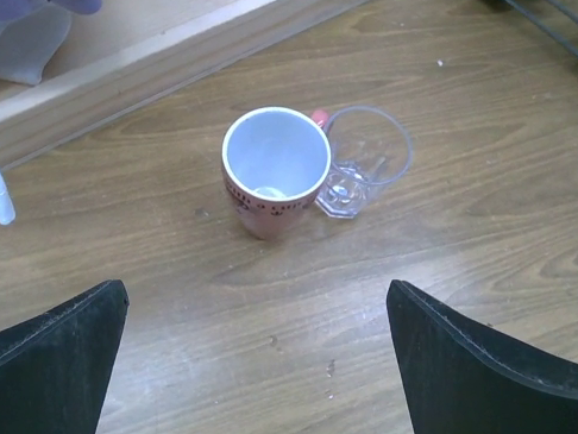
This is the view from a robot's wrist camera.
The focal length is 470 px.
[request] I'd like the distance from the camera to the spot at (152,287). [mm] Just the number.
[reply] 334
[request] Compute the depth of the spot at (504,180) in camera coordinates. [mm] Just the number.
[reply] 414
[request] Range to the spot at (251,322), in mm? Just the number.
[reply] 332
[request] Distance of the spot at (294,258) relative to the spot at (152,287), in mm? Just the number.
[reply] 107
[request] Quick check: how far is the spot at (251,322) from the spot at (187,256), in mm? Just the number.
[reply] 70
